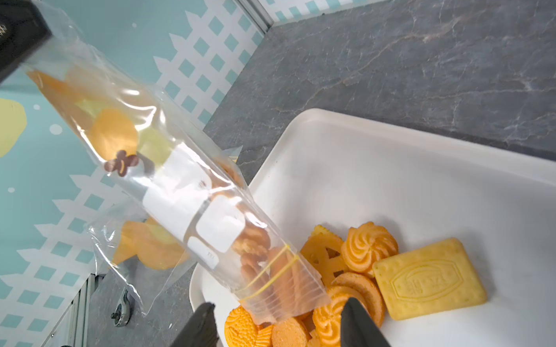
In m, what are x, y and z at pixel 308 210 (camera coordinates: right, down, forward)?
(0.032, 0.036, 0.280)

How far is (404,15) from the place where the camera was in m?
0.33

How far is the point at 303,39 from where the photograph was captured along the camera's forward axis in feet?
1.58

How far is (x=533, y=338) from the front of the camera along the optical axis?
0.458ft

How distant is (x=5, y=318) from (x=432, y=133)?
869mm

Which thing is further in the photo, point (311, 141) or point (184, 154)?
point (311, 141)

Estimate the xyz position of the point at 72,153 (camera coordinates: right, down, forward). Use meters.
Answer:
(-0.435, -0.040, 0.553)

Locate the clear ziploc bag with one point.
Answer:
(185, 197)

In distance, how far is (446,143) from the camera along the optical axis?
21.0 cm

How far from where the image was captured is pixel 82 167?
1.866ft

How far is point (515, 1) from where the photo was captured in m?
0.24

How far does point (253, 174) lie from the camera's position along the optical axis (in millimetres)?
387

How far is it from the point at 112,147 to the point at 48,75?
1.92 inches

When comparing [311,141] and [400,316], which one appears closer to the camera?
[400,316]

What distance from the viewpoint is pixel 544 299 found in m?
0.14

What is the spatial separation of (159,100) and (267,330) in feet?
0.64

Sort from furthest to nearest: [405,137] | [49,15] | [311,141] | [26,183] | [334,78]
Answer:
[26,183] > [334,78] > [311,141] > [405,137] > [49,15]

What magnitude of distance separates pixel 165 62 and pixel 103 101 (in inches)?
20.73
